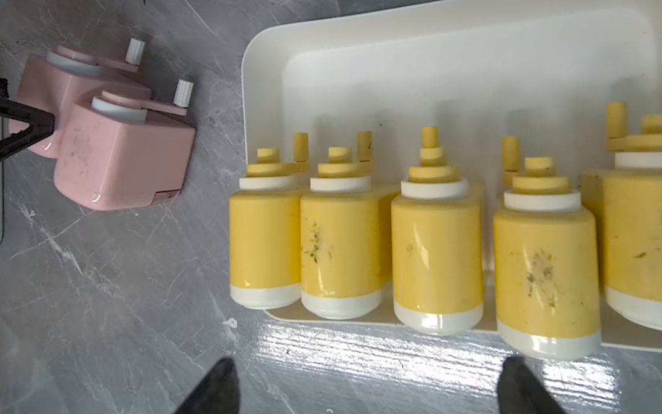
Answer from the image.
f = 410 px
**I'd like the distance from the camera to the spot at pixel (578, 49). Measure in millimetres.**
234 mm

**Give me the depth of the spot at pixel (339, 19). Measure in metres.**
0.260 m

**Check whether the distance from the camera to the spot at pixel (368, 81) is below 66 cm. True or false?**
true

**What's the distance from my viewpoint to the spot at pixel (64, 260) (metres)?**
0.440 m

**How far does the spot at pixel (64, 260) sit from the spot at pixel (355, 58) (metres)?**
0.343 m

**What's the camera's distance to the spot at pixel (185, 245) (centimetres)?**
37.9 cm

